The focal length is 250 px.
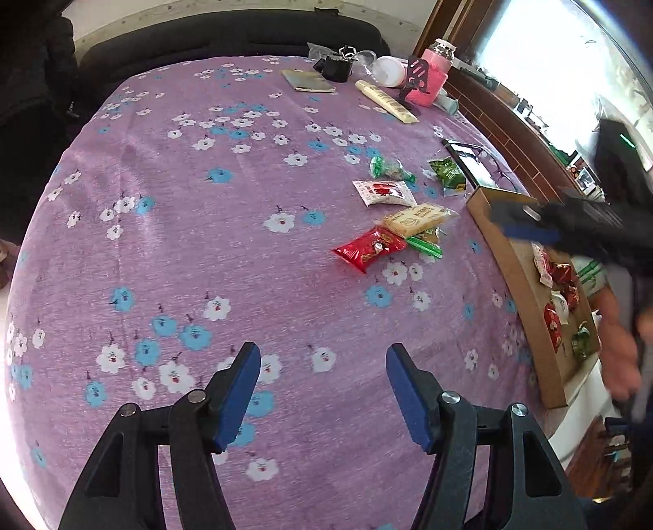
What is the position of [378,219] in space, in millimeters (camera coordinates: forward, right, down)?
(245, 57, -63)

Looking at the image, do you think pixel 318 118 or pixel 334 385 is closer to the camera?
pixel 334 385

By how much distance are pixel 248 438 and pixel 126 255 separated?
7.00 inches

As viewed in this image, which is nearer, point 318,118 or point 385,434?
point 385,434

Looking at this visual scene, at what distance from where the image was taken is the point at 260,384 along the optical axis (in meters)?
0.156

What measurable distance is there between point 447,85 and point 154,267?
5.152 ft

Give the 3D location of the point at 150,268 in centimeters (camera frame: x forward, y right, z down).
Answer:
(17.0, -14.0, -1.0)

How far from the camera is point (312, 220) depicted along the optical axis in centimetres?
22.6

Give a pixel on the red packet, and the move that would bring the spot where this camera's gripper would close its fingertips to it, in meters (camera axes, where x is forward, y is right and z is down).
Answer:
(369, 249), offset (0.072, 0.039, -0.061)

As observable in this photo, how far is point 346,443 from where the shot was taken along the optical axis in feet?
0.487

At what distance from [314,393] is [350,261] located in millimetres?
104

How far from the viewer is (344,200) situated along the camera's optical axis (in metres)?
0.246

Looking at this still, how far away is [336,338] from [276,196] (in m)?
0.144

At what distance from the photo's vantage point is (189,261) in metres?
0.181

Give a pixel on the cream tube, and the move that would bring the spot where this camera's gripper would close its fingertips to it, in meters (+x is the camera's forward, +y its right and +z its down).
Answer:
(385,99), offset (0.240, 0.119, -0.377)

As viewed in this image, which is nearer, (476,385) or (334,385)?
(334,385)

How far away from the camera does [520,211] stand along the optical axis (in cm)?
13.3

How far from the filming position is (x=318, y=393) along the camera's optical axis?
0.162m

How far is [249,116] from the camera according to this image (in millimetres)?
280

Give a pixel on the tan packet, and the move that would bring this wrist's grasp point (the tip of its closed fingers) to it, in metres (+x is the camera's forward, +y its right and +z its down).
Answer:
(418, 218), offset (0.099, 0.095, -0.096)
